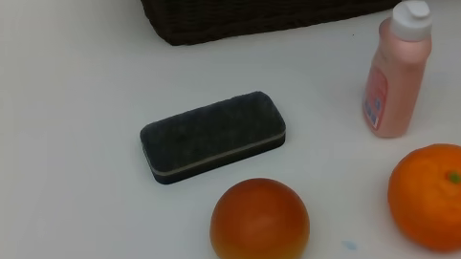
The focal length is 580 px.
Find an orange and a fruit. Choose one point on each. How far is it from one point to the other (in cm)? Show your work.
Orange: pixel (445, 195), depth ≈ 35.1 cm
Fruit: pixel (260, 226), depth ≈ 33.8 cm
Offset across the image ≈ 11.3 cm
Depth offset = 35.1 − 33.8 = 1.3 cm
Total distance = √(offset across the image² + depth offset²) = √(11.3² + 1.3²) = 11.4 cm
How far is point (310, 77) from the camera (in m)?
0.487
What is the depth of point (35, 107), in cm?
45.8
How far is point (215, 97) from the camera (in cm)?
47.0
